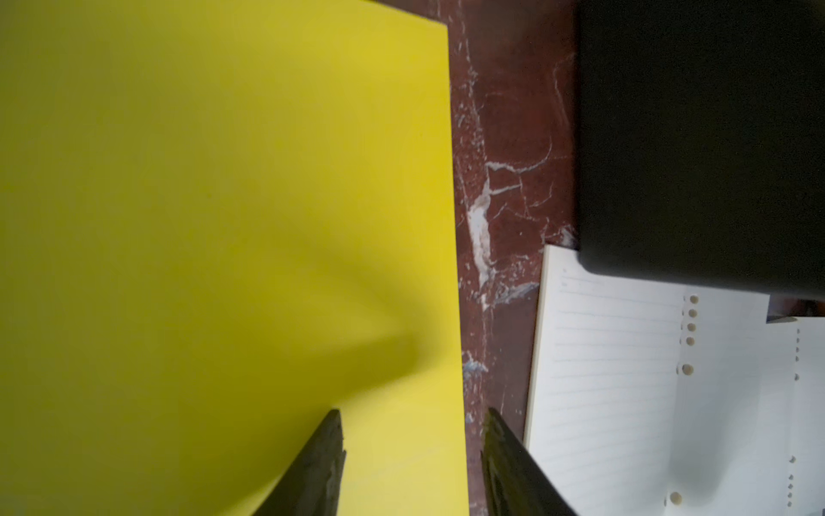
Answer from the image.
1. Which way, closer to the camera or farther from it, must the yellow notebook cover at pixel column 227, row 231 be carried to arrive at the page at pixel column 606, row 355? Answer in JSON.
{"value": "farther"}
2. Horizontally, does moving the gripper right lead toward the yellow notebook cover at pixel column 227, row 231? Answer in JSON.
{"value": false}
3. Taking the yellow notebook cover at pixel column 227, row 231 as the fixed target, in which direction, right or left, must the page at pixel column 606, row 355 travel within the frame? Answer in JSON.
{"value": "left"}
